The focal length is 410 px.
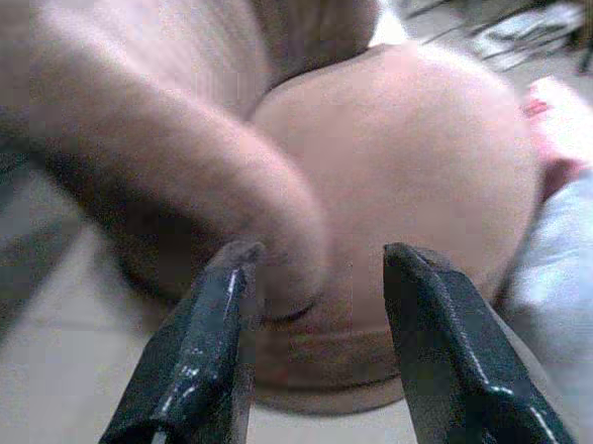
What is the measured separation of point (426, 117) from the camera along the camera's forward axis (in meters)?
0.62

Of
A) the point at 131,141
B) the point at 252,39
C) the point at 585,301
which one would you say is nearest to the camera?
the point at 131,141

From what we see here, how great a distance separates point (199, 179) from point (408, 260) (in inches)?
12.25

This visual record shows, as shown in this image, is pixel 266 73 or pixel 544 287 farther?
pixel 266 73

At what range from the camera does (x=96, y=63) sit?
378 mm

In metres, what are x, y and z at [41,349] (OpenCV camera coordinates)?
(-0.581, 0.292, 0.929)

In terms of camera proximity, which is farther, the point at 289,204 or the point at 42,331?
the point at 42,331

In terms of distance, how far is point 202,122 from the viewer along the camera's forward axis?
378mm

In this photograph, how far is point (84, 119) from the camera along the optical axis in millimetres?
375

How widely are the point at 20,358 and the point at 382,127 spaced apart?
931 mm

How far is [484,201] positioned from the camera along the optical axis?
514mm

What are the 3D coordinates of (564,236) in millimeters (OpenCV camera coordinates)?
(340, 19, 523)

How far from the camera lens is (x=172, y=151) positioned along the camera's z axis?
1.218ft

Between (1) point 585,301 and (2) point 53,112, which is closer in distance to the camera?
(2) point 53,112

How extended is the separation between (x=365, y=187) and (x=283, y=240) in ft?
0.64

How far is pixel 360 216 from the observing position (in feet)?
1.72

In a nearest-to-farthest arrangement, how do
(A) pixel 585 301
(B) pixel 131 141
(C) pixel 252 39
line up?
(B) pixel 131 141
(A) pixel 585 301
(C) pixel 252 39

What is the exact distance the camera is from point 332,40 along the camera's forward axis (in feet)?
2.91

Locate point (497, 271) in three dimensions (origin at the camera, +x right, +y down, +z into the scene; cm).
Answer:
(23.8, 5.9, 48.9)

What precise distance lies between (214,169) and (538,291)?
1.353 feet

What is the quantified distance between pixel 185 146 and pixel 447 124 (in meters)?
0.40

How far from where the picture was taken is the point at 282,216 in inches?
15.23

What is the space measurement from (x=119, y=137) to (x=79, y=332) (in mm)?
739
